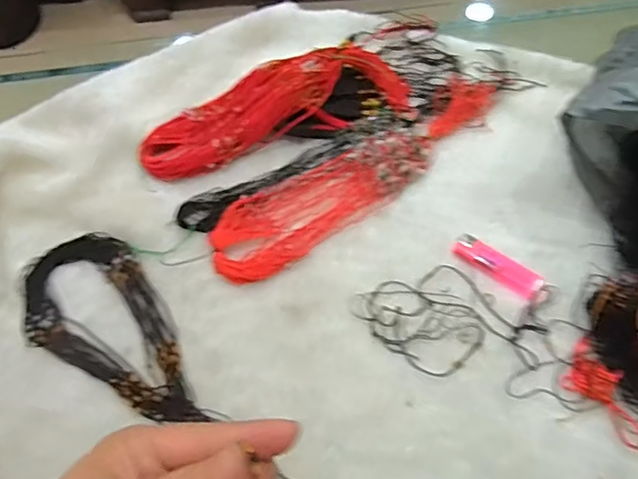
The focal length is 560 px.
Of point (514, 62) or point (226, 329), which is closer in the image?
point (226, 329)

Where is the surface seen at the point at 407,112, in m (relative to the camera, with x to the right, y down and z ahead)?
(0.094, -0.136, 0.583)

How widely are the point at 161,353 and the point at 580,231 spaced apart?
0.389 m

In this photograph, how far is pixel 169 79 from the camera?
0.600m

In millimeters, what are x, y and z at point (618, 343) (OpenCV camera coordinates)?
(244, 82, 476)

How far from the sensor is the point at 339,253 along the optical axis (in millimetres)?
529

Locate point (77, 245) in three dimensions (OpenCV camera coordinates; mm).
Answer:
(-229, 4, 531)

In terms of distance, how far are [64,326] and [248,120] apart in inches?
9.99

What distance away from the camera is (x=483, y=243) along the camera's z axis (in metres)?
0.527

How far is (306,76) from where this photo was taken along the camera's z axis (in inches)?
21.60

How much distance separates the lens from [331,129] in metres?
0.574

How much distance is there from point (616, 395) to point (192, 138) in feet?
1.438

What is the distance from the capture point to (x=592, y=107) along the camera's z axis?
0.427 metres

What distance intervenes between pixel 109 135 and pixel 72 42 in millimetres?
1529

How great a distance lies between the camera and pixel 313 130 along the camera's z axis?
57.3 cm

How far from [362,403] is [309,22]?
0.423 m

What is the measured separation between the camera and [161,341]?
49.2cm

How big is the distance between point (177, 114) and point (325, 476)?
1.216ft

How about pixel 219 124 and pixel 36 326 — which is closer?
pixel 36 326

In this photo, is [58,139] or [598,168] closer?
[598,168]

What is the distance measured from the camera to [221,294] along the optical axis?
51.3 centimetres
